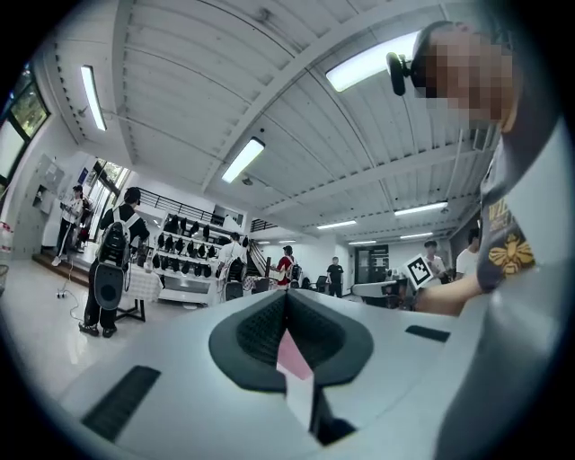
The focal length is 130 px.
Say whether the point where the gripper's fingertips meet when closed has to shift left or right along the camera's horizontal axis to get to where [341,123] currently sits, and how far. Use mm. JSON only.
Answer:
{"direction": "right", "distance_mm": 676}

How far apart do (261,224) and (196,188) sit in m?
3.294

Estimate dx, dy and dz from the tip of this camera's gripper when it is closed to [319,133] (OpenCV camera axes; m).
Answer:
(0.431, -1.290, 1.456)

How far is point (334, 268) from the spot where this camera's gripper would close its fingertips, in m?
4.193

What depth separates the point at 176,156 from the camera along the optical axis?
2.070 meters

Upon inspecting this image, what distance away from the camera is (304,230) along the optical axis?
4.916 m

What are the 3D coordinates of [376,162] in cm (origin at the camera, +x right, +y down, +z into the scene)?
(146.8, -104.6, 184.0)

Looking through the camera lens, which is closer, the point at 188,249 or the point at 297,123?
the point at 297,123

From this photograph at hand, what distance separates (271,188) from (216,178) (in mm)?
1350

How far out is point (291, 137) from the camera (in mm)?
1679

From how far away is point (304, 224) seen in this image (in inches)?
199.22

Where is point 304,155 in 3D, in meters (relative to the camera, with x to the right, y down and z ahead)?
(0.284, -1.125, 2.002)

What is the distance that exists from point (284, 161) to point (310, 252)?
393.4 centimetres

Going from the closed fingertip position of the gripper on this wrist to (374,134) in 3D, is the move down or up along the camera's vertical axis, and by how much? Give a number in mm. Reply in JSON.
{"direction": "up", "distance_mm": 1269}

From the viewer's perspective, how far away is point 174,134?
61.42 inches

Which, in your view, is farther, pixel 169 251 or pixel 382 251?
pixel 382 251

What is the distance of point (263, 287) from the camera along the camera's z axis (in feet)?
11.447

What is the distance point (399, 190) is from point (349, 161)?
4.783 feet

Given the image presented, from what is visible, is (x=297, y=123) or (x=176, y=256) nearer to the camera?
(x=297, y=123)

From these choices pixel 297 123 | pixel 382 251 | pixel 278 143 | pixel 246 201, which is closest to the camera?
pixel 297 123

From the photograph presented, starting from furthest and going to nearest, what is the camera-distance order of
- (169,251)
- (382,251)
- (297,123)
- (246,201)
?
(382,251) > (246,201) > (169,251) > (297,123)

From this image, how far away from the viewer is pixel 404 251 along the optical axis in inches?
156.81

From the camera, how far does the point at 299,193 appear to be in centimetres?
312.3

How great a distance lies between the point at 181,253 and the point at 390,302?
3153 millimetres

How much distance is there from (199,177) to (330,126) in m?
2.901

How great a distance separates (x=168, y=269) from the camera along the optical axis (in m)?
2.086

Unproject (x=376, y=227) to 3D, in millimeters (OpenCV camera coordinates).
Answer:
(3241, 44, 4329)
